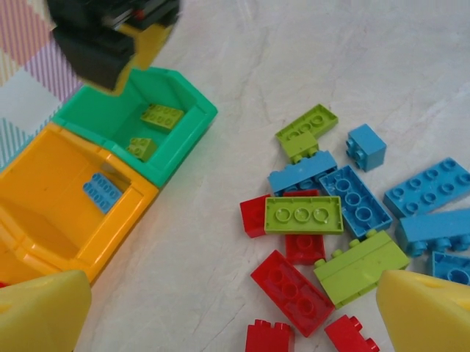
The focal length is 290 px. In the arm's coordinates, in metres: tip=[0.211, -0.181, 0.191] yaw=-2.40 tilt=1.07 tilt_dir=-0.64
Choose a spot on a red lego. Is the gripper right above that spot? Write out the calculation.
Red lego: at (304, 304)
Spot straight below the gripper: (299, 331)
Offset right in the picture ≈ 0.005 m
Offset up in the picture ≈ 0.019 m
Picture right, in the arm's axes = (cos(yaw), sin(yaw)) = (cos(-2.40), sin(-2.40)) = (-0.737, -0.675)
Picture up, in the arm's axes = (-sin(yaw), cos(yaw)) = (0.675, -0.737)
Move = offset right * picture right + offset up * picture up = 0.005 * (-0.737, -0.675) + 0.019 * (0.675, -0.737) = (0.009, -0.017) m
Goal = tip + move = (0.211, -0.181) + (0.009, -0.017) = (0.220, -0.198) m
Distance to move = sqrt(0.009^2 + (-0.017)^2) = 0.019 m
Lined up (within 0.02 m)? 0.019 < 0.02, so yes
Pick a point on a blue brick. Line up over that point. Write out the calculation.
Blue brick: at (443, 182)
Spot straight below the gripper: (299, 331)
Offset right in the picture ≈ 0.132 m
Offset up in the picture ≈ 0.104 m
Picture right, in the arm's axes = (cos(yaw), sin(yaw)) = (cos(-2.40), sin(-2.40)) = (-0.737, -0.675)
Picture up, in the arm's axes = (-sin(yaw), cos(yaw)) = (0.675, -0.737)
Move = offset right * picture right + offset up * picture up = 0.132 * (-0.737, -0.675) + 0.104 * (0.675, -0.737) = (-0.027, -0.166) m
Goal = tip + move = (0.211, -0.181) + (-0.027, -0.166) = (0.184, -0.347) m
Distance to move = sqrt((-0.027)^2 + (-0.166)^2) = 0.168 m
Already lined up (within 0.02 m)? 0.168 >= 0.02, so no
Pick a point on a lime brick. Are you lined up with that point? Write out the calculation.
Lime brick: at (307, 215)
Spot straight below the gripper: (299, 331)
Offset right in the picture ≈ 0.019 m
Offset up in the picture ≈ 0.087 m
Picture right, in the arm's axes = (cos(yaw), sin(yaw)) = (cos(-2.40), sin(-2.40)) = (-0.737, -0.675)
Picture up, in the arm's axes = (-sin(yaw), cos(yaw)) = (0.675, -0.737)
Move = offset right * picture right + offset up * picture up = 0.019 * (-0.737, -0.675) + 0.087 * (0.675, -0.737) = (0.045, -0.077) m
Goal = tip + move = (0.211, -0.181) + (0.045, -0.077) = (0.256, -0.258) m
Distance to move = sqrt(0.045^2 + (-0.077)^2) = 0.089 m
Lined up (within 0.02 m)? 0.089 >= 0.02, so no
